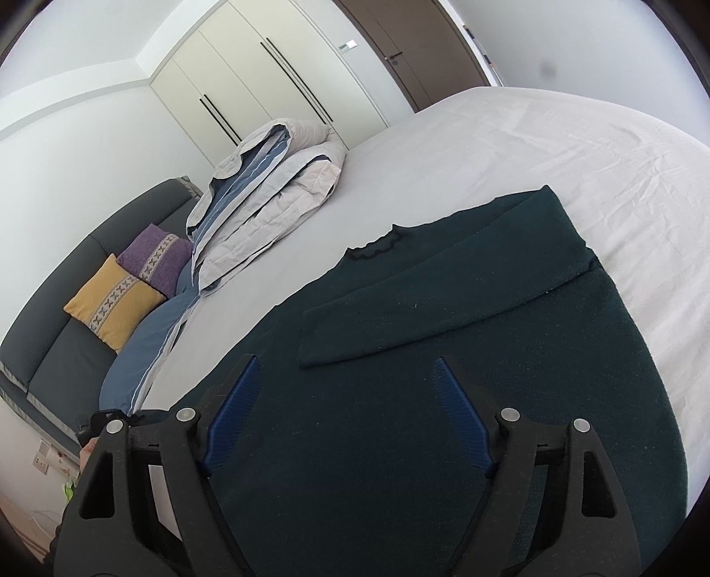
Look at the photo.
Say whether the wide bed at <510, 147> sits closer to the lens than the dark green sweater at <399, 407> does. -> no
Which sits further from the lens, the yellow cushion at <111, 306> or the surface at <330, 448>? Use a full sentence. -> Measured from the camera, the farther of the surface at <330, 448> and the yellow cushion at <111, 306> is the yellow cushion at <111, 306>.
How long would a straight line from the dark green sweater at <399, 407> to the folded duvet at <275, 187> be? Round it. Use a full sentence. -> The distance of the dark green sweater at <399, 407> from the folded duvet at <275, 187> is about 79 centimetres.
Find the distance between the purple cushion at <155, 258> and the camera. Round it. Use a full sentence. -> From the look of it, the purple cushion at <155, 258> is 119 centimetres from the camera.
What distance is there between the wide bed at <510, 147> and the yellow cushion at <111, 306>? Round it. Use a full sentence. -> The real-world distance between the wide bed at <510, 147> and the yellow cushion at <111, 306> is approximately 155 centimetres.
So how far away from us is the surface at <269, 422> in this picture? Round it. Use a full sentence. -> From where the picture was taken, the surface at <269, 422> is about 29 centimetres away.
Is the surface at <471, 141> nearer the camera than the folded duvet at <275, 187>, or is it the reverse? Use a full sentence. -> Of the surface at <471, 141> and the folded duvet at <275, 187>, the one in front from the camera's view is the surface at <471, 141>.
